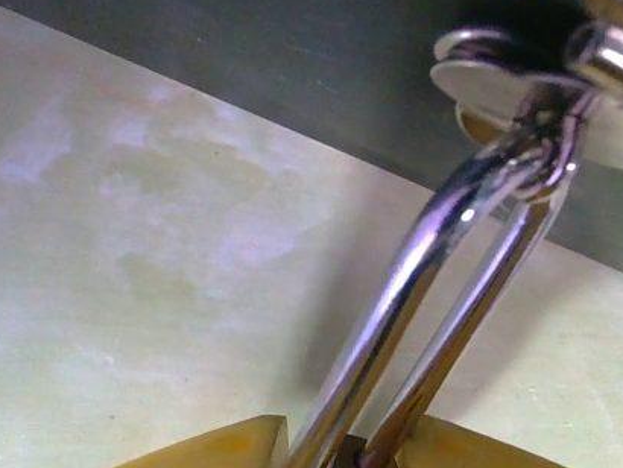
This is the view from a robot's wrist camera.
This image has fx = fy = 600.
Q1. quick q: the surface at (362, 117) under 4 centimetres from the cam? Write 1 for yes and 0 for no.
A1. 0

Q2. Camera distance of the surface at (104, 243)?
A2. I'd say 9.9 centimetres.

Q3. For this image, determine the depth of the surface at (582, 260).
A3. Maybe 11.5 centimetres.

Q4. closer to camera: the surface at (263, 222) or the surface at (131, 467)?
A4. The surface at (131, 467) sits closer.

